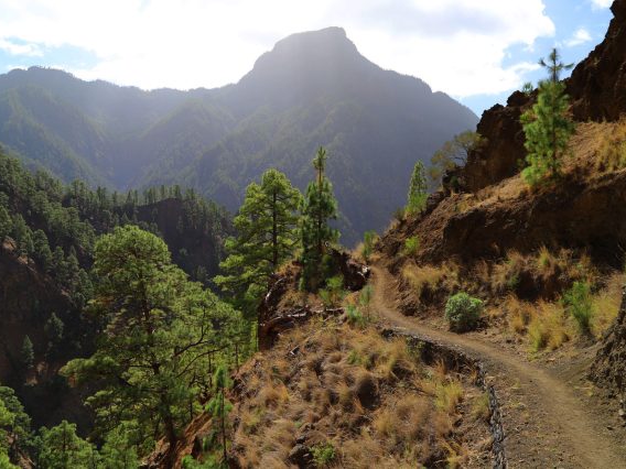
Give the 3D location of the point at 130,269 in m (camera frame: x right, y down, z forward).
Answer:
(-6.73, 1.28, 17.08)

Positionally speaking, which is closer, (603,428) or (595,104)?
(603,428)

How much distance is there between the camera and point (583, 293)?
909 cm

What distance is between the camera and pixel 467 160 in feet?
71.9

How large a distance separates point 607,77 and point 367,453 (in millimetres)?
14564

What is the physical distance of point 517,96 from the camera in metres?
20.1

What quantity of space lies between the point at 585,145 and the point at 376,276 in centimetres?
870

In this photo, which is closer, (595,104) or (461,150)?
(595,104)

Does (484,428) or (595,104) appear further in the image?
(595,104)

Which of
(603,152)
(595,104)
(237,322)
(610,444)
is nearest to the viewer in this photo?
(610,444)

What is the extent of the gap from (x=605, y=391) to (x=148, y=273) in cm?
1537

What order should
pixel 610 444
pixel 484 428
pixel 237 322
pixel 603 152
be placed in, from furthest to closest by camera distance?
pixel 237 322
pixel 603 152
pixel 484 428
pixel 610 444

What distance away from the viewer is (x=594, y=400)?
6033 millimetres

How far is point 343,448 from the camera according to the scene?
790 cm

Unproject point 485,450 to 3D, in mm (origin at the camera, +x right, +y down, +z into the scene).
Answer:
(2319, 2913, 6083)

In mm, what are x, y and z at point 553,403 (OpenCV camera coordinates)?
(3341, 2348, 6249)

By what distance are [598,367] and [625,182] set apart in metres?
5.68

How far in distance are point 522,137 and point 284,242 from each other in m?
13.3

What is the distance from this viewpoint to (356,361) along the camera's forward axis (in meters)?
10.4

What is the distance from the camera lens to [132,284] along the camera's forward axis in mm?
17217

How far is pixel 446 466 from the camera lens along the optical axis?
20.4ft

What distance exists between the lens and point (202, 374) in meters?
21.3

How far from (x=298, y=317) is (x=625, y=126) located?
36.0 feet
